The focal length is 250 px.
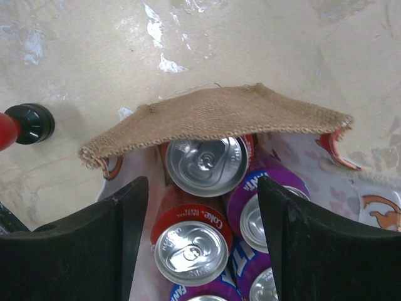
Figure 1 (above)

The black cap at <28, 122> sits 23 centimetres from the camera.
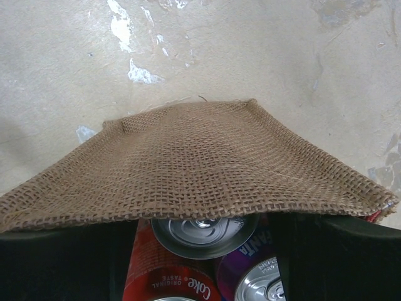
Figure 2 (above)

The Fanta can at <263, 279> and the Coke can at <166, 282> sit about 5 centimetres from each other.
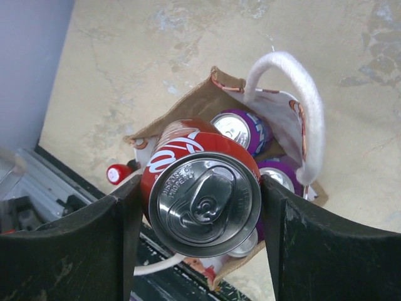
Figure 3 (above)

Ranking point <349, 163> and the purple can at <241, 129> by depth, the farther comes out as point <349, 163>.
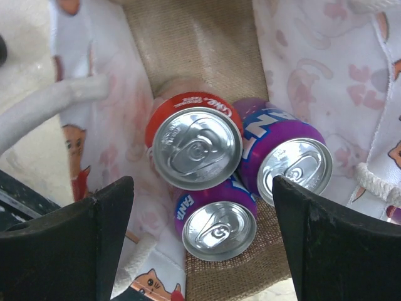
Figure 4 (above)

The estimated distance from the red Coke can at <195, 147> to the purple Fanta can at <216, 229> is 6 centimetres.
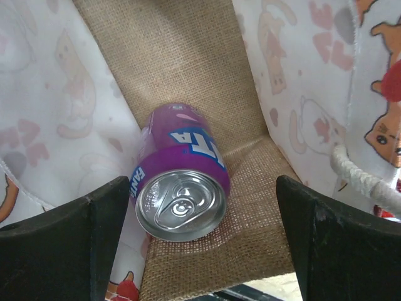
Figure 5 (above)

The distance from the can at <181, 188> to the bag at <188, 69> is 12 centimetres.
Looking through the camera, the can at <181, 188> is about 14 centimetres away.
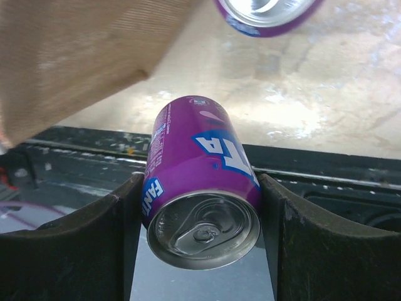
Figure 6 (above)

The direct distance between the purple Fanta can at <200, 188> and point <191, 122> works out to 5 centimetres.
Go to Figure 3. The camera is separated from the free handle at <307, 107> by 12 centimetres.
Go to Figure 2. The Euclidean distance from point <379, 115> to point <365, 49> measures 7 centimetres.
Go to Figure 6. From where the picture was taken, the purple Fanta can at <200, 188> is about 11 centimetres away.
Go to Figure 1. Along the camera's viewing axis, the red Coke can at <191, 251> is 18 centimetres out.
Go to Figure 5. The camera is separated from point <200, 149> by 15 centimetres.
